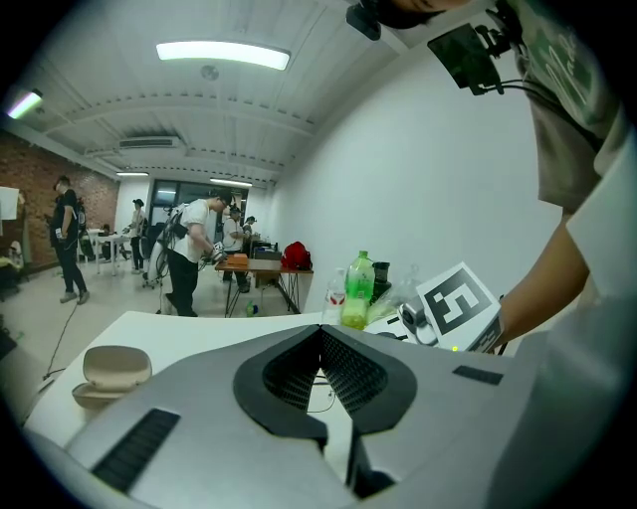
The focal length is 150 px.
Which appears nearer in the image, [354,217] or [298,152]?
[354,217]

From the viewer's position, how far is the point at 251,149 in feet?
8.934

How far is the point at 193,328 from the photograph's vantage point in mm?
368

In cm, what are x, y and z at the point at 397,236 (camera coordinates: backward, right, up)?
(-79.5, 44.6, 9.9)

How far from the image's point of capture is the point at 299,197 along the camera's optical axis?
225.6 cm

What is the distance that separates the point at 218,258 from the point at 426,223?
168.9cm

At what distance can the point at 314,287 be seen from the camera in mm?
1582

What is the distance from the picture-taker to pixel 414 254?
69.7 centimetres

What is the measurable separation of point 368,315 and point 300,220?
1.832 metres

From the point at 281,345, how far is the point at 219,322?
51.7cm

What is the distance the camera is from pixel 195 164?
3010 mm

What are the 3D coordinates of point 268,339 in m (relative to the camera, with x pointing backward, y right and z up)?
(-0.083, -0.031, -0.053)

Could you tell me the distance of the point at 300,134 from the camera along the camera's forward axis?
7.323 ft

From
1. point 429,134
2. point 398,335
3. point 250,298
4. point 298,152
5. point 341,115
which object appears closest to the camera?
point 398,335

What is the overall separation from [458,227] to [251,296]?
8.639 ft

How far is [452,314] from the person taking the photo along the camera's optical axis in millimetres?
103

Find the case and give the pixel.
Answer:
(106, 371)

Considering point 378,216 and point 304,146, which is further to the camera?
point 304,146
